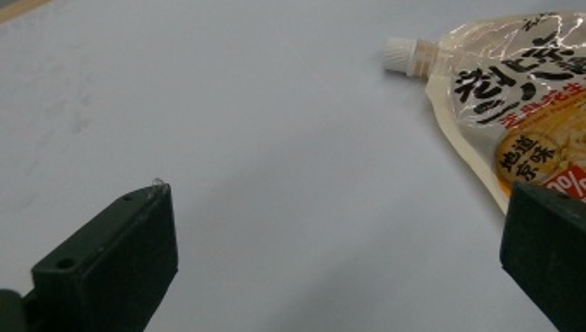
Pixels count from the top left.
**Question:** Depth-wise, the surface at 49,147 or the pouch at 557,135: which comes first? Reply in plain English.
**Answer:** The pouch at 557,135, by the look of it.

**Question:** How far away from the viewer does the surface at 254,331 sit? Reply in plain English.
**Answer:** I'd say 14.4 centimetres.

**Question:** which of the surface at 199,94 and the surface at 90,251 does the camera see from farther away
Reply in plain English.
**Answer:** My answer is the surface at 199,94.

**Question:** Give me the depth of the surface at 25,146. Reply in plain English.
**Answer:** Estimated at 23.2 centimetres.

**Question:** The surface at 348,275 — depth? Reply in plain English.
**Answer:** I'd say 15.0 centimetres.

